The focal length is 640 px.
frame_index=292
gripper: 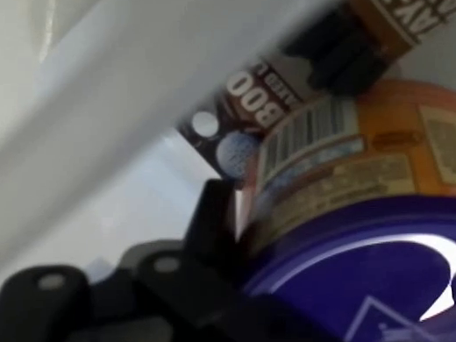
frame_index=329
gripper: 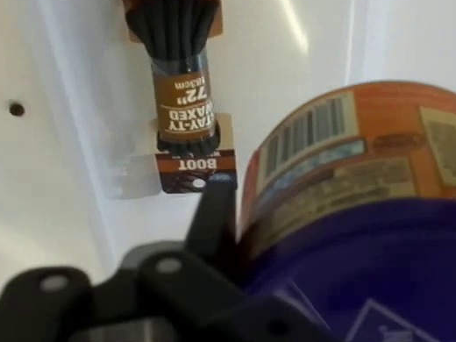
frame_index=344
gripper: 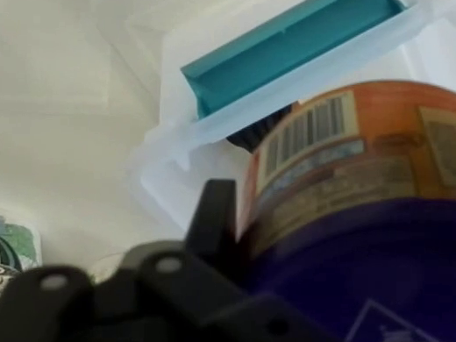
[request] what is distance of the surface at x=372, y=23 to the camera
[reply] roughly 0.231 meters
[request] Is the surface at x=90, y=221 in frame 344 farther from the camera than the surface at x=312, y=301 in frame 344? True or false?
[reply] true
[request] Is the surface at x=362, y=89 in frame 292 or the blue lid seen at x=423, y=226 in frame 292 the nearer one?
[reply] the blue lid seen at x=423, y=226 in frame 292
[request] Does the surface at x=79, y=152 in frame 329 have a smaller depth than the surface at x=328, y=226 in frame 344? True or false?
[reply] false
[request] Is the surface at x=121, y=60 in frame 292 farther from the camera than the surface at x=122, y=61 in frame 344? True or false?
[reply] false
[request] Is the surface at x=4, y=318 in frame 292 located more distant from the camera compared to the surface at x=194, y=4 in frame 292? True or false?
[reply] false
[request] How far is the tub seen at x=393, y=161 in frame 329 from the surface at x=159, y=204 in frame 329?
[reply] roughly 0.314 meters
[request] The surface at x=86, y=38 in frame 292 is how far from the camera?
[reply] roughly 0.203 meters
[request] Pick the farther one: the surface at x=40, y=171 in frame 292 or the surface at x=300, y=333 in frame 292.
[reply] the surface at x=40, y=171 in frame 292
